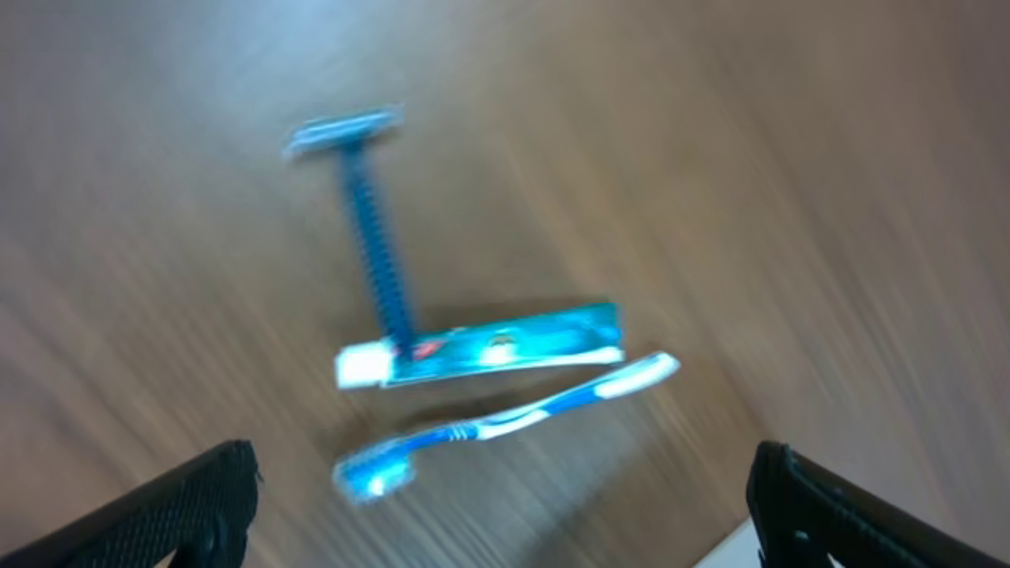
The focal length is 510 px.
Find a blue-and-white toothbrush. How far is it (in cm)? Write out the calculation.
Position in the image: (373, 472)
Opposite edges: (338, 487), (663, 352)
Span in pixels = √((663 − 338)² + (487 − 352)²) = 352 px
Physical span ≈ 18.8 cm
Depth = focal length × physical span / span in pixels = 510 × 18.8 / 352 = 27.2 cm
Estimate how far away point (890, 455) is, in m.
0.355
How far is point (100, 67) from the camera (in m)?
0.209
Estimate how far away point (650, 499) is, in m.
0.308
